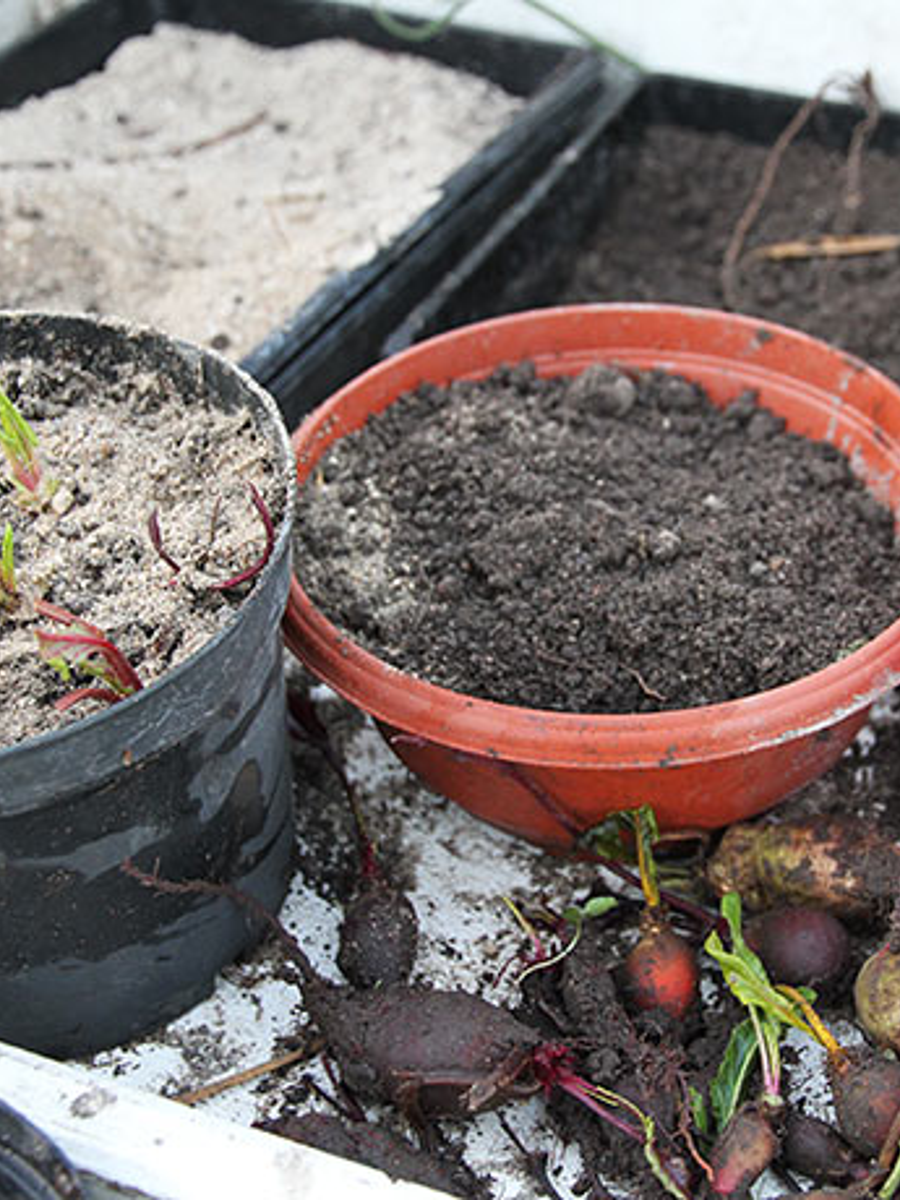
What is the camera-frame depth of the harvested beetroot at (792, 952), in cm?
63.1
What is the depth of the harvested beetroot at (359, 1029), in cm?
59.4
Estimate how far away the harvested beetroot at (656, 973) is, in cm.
62.0
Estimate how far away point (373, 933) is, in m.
0.64
